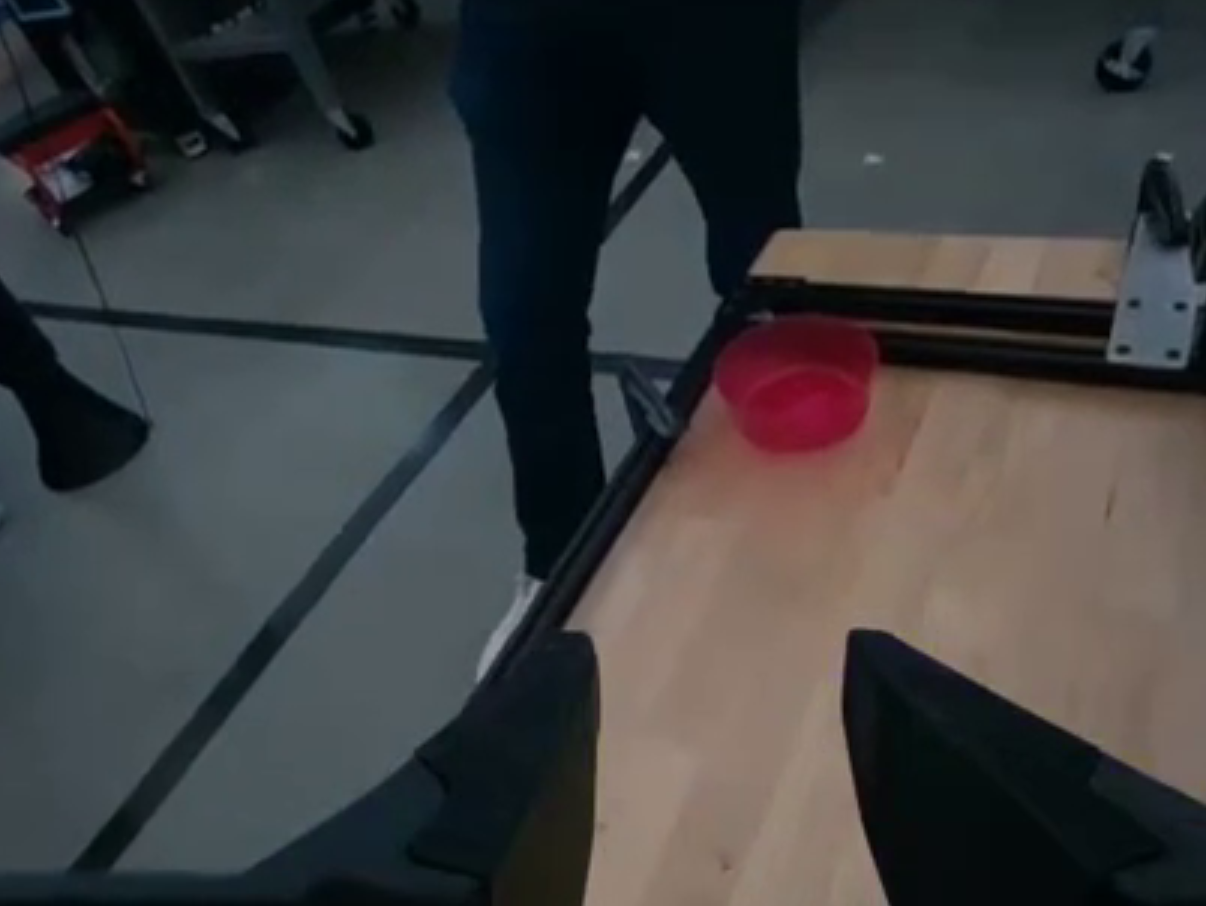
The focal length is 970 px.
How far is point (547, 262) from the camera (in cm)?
118.6
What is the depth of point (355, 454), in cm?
209.4
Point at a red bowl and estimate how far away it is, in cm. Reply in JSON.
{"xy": [799, 361], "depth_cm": 75.9}
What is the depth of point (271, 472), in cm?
212.1
